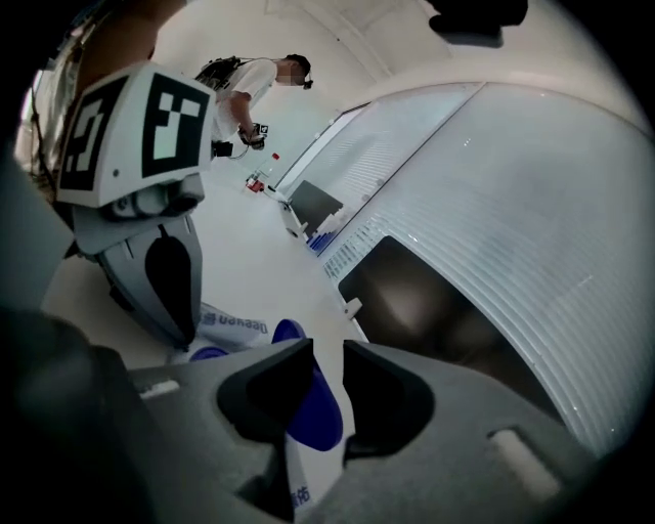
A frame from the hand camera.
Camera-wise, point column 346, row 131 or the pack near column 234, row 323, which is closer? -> the pack near column 234, row 323
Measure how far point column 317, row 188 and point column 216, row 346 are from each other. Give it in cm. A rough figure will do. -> 98 centimetres
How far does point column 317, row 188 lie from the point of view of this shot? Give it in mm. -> 930 millimetres
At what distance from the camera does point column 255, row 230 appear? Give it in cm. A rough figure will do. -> 43 centimetres
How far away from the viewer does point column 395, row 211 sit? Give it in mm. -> 502 millimetres
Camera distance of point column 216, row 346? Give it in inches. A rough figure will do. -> 5 inches
